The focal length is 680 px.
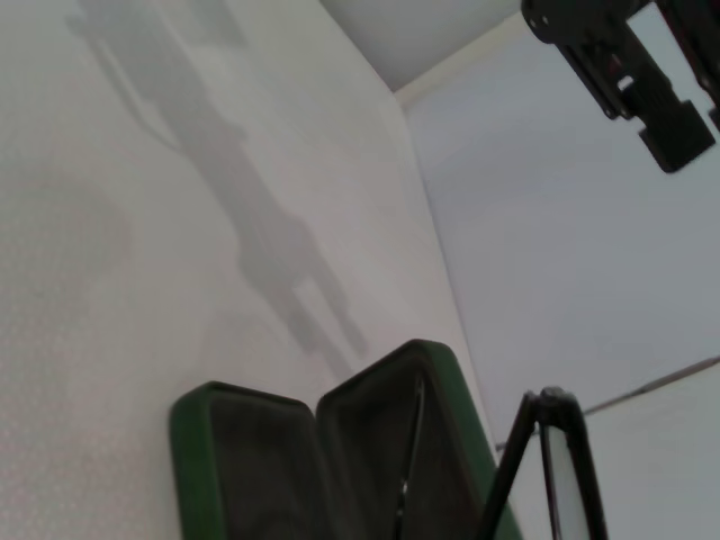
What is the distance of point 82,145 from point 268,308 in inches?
3.91

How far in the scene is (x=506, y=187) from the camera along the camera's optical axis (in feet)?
1.834

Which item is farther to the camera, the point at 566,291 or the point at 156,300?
the point at 566,291

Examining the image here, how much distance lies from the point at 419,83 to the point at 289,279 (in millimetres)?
397

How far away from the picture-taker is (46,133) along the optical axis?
0.227 meters

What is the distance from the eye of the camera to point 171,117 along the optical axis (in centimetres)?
29.7

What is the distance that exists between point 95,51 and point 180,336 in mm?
122

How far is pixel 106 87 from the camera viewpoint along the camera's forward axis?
0.266m

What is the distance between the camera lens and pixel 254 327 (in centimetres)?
28.0

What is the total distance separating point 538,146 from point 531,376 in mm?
193

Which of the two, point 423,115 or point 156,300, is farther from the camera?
point 423,115

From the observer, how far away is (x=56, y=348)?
0.633 feet

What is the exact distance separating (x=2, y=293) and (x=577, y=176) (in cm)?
43.7

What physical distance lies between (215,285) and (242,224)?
4.7 centimetres

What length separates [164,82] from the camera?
305 millimetres

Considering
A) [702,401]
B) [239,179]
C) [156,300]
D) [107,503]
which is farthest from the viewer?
[702,401]

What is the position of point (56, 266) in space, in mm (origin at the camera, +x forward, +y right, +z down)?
(206, -93, -2)

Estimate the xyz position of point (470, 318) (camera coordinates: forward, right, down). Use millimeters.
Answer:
(528, 80, 37)

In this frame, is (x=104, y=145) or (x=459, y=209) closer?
(x=104, y=145)

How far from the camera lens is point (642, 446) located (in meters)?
0.423

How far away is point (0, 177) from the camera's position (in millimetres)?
202

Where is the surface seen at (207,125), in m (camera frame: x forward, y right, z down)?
(0.322, -0.075, -0.069)

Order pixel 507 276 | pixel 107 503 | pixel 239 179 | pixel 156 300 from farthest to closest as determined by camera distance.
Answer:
pixel 507 276, pixel 239 179, pixel 156 300, pixel 107 503
